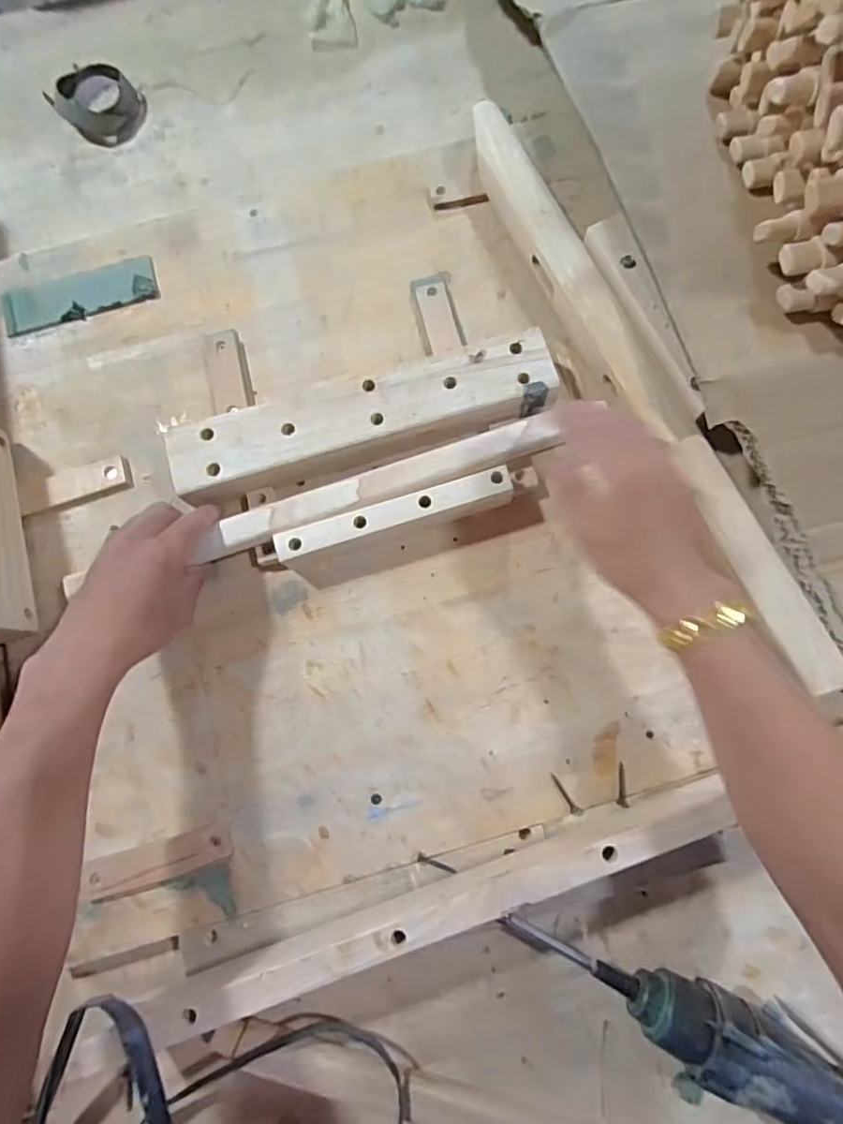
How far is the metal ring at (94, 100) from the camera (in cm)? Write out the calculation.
Edge pixels: (67, 73), (132, 138)
Real size ≈ 9.1 cm
Apparent size = √((132 - 67)² + (138 - 73)²) = 92 px
Focal length ≈ 570 px
Distance from the camera = focal length × real size / apparent size = 570 × 9.1 / 92 = 56.4 cm
